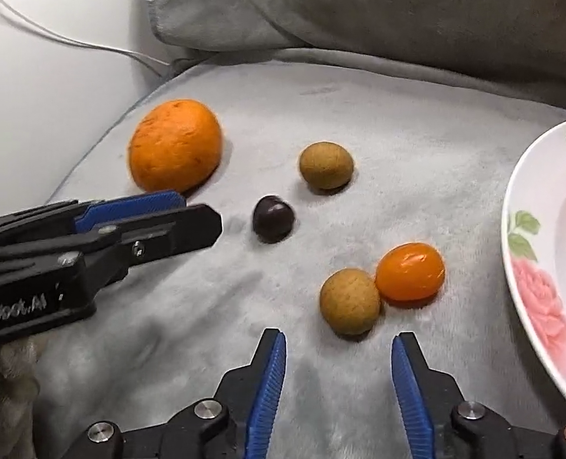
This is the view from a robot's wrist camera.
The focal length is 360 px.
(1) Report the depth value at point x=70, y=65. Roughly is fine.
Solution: 13 inches
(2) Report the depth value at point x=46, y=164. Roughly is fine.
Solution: 14 inches
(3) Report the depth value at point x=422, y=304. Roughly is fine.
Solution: 6 inches
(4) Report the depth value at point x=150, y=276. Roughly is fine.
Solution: 8 inches
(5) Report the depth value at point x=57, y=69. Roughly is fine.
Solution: 13 inches
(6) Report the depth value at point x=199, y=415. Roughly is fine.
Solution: 3 inches
